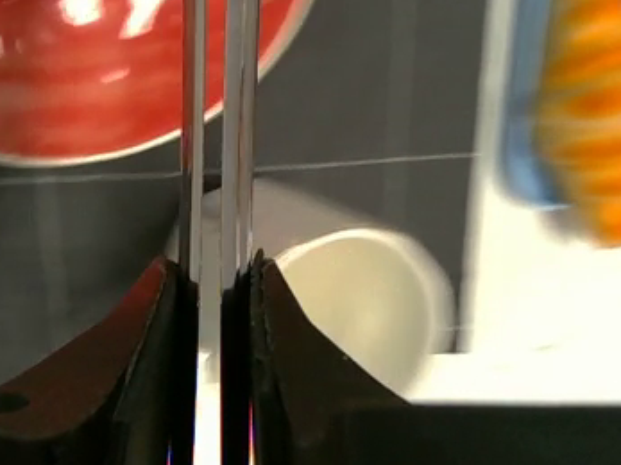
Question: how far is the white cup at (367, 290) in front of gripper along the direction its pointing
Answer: Still 6.1 centimeters.

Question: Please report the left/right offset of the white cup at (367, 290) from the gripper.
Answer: Around 5.3 centimeters right.

